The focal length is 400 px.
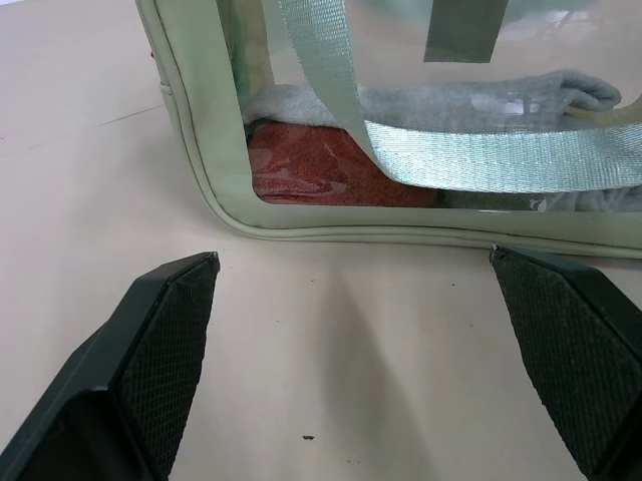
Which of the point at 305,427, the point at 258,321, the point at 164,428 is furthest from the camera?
the point at 258,321

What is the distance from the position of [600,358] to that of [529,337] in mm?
22

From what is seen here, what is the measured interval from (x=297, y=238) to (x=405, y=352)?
7.0cm

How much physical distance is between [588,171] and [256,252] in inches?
5.28

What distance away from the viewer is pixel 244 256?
17.8 centimetres

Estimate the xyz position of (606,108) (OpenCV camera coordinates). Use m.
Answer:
(0.125, -0.057, 0.173)

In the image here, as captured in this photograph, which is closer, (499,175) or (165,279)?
(165,279)

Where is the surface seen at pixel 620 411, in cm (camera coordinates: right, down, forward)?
(4.5, 2.6, 5.9)

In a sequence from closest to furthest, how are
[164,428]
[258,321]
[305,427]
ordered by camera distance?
[164,428]
[305,427]
[258,321]

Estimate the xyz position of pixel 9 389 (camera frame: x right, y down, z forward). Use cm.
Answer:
(-11.5, 5.5, 14.3)

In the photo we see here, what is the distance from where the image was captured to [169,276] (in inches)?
3.00

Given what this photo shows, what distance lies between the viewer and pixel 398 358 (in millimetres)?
140

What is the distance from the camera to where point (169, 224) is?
0.646ft

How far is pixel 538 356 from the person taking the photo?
0.263 ft

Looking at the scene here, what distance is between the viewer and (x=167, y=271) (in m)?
0.082

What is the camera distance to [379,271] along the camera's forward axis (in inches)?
6.58

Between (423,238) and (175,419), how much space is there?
0.127 meters

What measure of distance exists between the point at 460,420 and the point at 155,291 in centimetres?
10.2

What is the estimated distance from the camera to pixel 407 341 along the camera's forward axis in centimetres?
14.4

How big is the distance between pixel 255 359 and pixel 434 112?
5.02 inches

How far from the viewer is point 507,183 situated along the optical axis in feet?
0.464

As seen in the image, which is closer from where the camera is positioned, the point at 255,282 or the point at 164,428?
the point at 164,428
